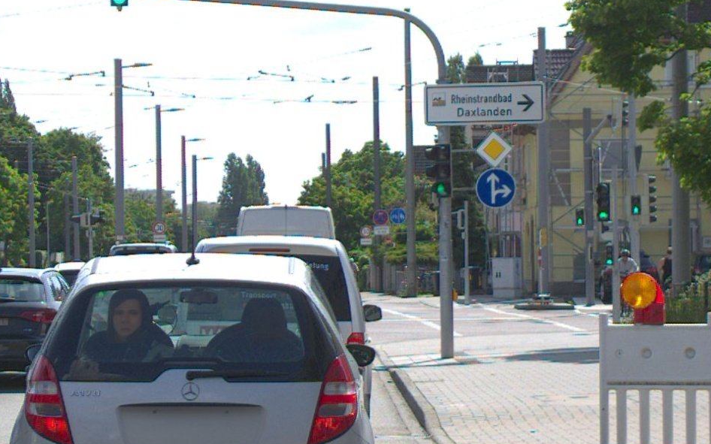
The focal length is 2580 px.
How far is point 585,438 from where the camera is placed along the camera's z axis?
22.1m

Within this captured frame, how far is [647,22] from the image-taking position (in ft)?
135

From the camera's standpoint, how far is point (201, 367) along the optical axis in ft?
40.3

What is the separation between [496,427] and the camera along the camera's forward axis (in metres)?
23.9

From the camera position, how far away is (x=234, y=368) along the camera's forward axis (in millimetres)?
12884

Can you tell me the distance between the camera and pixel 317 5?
38861 millimetres

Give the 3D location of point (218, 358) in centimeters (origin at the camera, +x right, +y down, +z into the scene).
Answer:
(-65, 64, 1219)

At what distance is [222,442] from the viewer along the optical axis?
11.8 m

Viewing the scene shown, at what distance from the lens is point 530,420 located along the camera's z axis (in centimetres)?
2429

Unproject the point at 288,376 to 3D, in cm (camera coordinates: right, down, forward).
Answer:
(-30, 70, 1173)

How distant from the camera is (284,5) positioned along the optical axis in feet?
127
